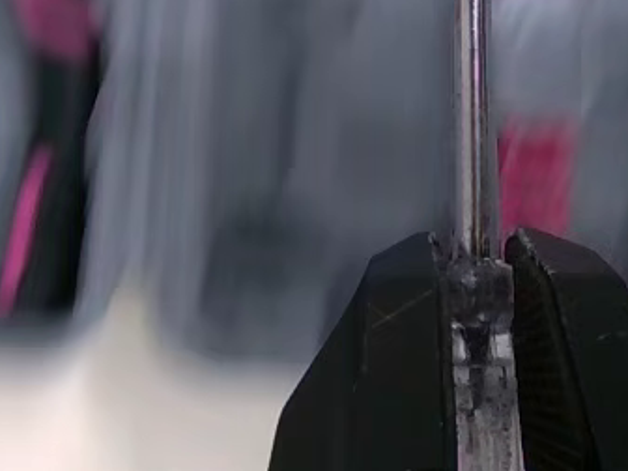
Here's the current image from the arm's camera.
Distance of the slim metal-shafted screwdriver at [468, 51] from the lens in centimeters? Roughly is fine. about 12cm
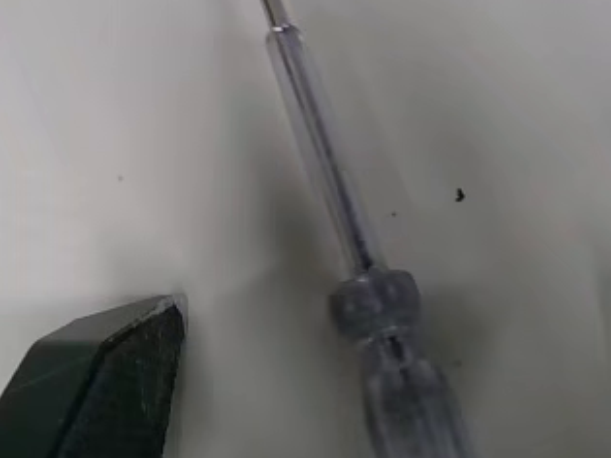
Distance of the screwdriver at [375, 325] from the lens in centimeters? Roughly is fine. about 10cm
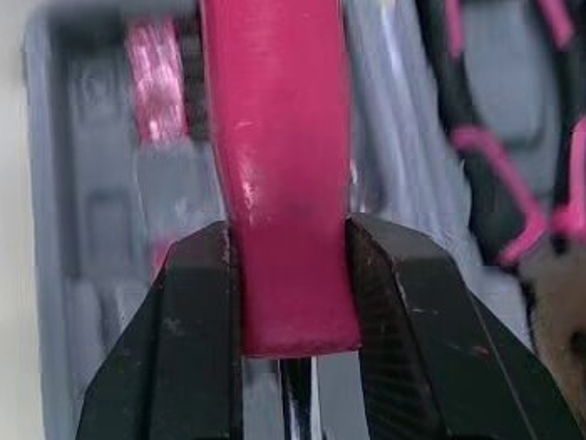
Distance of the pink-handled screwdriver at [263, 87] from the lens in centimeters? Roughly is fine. about 10cm
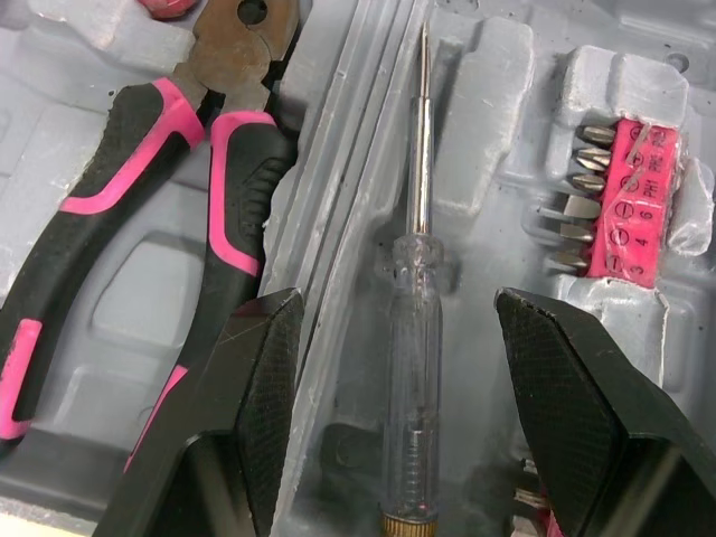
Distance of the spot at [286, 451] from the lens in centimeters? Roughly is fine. about 10cm
